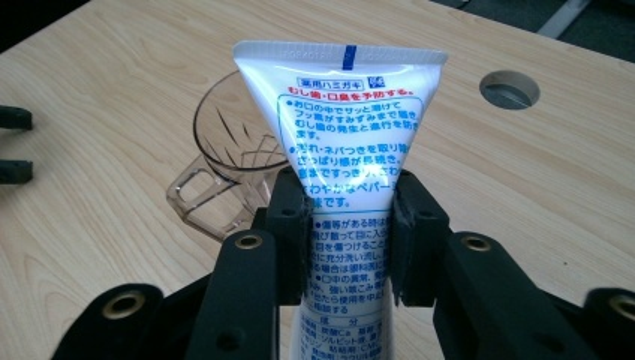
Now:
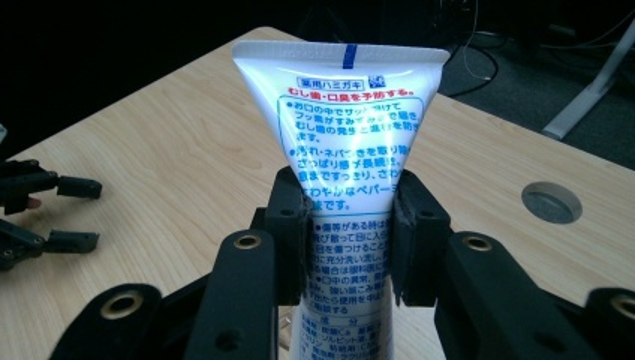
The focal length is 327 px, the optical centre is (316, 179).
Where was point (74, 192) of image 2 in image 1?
[2, 123]
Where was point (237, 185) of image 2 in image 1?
[181, 102]
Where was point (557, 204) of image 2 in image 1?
[516, 93]
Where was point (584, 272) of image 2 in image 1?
[537, 152]
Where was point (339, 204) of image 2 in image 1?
moved
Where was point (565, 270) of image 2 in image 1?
[518, 153]
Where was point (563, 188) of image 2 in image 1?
[523, 75]
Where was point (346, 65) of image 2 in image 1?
moved
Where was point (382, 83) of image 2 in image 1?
moved
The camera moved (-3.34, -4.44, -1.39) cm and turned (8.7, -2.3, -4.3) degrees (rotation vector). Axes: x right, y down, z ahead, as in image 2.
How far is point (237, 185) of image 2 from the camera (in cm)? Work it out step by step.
Match in image 1: (181, 102)
Lens distortion: small
Without the rotation = (181, 102) rotated by (-8.7, 2.3, 4.3) degrees = (203, 145)
Shift in y = 145 - 185 = -40 px
Pixels from centre = 145 - 179 = -34 px
Depth = (focal length * move down - pixels from centre * move ahead) / shift = (327 * (-4.44) - (-34) * (-1.39)) / (-40) = (-1451.88 - 47.26) / (-40) = -1499.14 / (-40) = 37.5 cm
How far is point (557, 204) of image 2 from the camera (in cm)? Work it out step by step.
Match in image 1: (516, 93)
Lens distortion: small
Without the rotation = (516, 93) rotated by (-8.7, 2.3, 4.3) degrees = (533, 158)
Shift in y = 158 - 204 = -46 px
Pixels from centre = 158 - 179 = -21 px
Depth = (focal length * move down - pixels from centre * move ahead) / shift = (327 * (-4.44) - (-21) * (-1.39)) / (-46) = (-1451.88 - 29.19) / (-46) = -1481.07 / (-46) = 32.2 cm
